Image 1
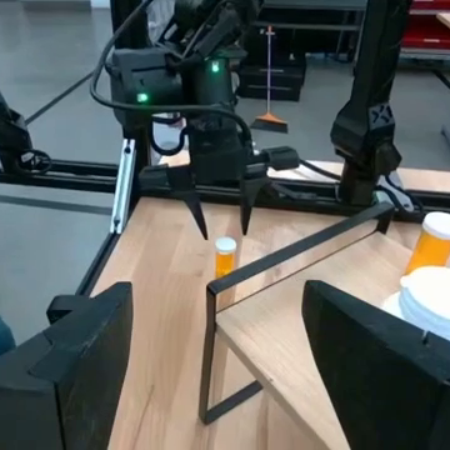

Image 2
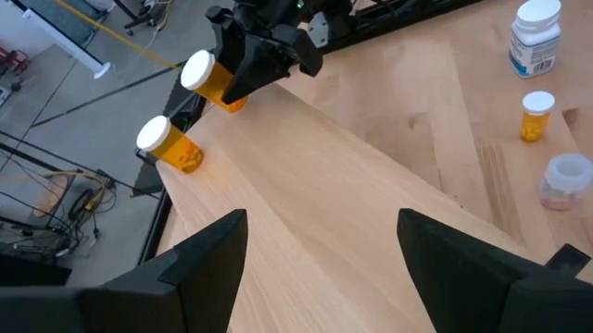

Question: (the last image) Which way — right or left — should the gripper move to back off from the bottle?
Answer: left

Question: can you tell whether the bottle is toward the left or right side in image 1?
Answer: right

